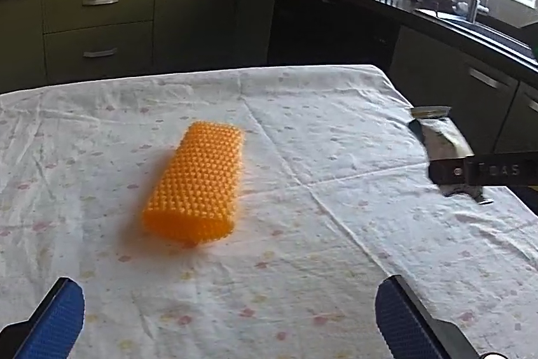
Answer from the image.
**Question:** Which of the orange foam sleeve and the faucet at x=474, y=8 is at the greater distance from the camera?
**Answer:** faucet

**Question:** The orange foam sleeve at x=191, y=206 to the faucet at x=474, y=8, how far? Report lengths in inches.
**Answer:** 54.6

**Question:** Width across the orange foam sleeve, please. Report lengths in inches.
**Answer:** 2.4

